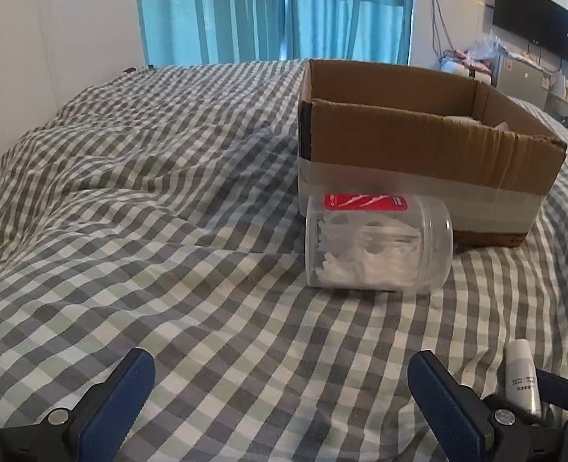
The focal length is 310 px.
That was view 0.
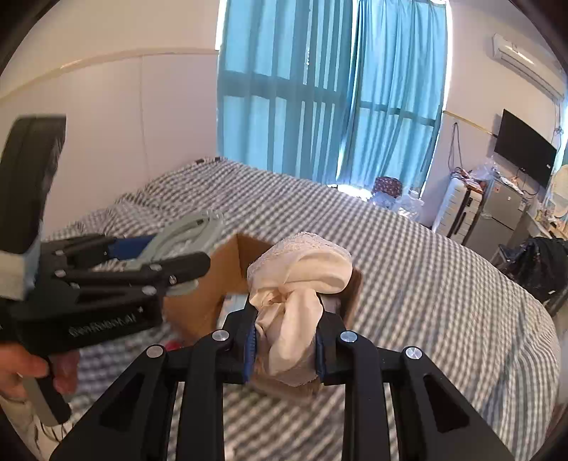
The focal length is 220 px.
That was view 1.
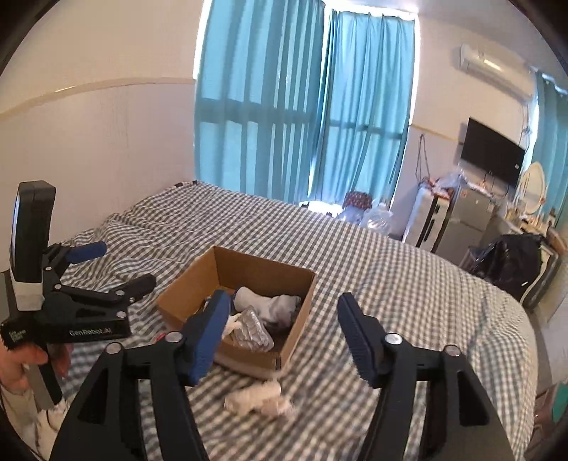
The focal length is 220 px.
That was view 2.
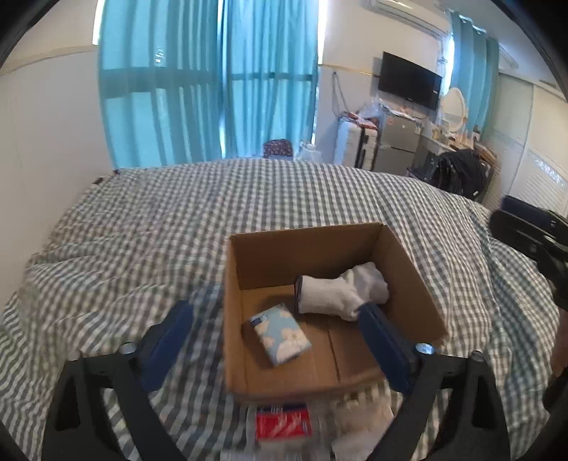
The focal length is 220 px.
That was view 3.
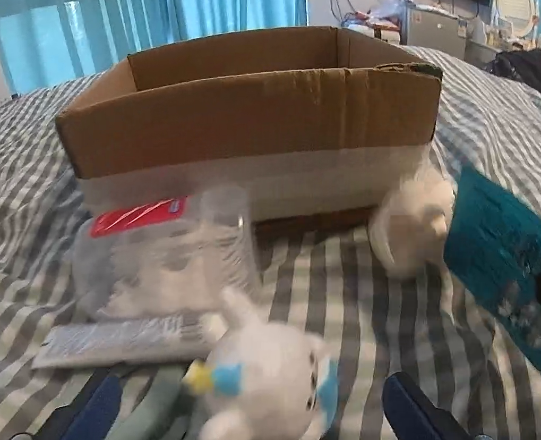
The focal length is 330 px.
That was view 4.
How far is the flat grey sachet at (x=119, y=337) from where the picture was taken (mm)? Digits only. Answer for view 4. 131
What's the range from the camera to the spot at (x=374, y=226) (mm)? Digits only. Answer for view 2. 1556
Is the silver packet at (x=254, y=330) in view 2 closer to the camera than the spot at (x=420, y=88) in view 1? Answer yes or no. Yes.
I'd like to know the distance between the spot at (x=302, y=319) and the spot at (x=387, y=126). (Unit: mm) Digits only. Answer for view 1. 2242
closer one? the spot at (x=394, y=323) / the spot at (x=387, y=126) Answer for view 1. spot at (x=394, y=323)
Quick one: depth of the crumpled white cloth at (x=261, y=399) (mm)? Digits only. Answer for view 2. 236
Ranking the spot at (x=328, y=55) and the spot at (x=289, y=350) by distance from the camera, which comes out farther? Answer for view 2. spot at (x=328, y=55)
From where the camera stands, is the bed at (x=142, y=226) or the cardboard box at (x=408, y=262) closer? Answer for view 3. cardboard box
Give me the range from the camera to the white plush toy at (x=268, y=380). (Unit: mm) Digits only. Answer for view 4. 82
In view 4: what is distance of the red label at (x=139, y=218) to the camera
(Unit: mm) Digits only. 141
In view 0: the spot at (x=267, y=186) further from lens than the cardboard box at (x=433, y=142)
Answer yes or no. Yes.
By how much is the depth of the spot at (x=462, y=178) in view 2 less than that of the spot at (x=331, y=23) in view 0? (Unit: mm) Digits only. 496
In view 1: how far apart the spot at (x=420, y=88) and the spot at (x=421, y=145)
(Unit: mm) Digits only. 563
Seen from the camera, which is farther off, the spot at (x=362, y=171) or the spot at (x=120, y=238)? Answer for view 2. spot at (x=362, y=171)
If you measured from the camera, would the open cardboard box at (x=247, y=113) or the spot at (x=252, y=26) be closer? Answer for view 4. open cardboard box at (x=247, y=113)
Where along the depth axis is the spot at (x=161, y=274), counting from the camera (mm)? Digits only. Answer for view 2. 451
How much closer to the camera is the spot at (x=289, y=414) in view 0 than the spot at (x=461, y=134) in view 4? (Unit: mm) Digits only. 159
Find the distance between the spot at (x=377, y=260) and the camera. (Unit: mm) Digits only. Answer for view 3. 292
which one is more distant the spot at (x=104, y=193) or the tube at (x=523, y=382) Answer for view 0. spot at (x=104, y=193)
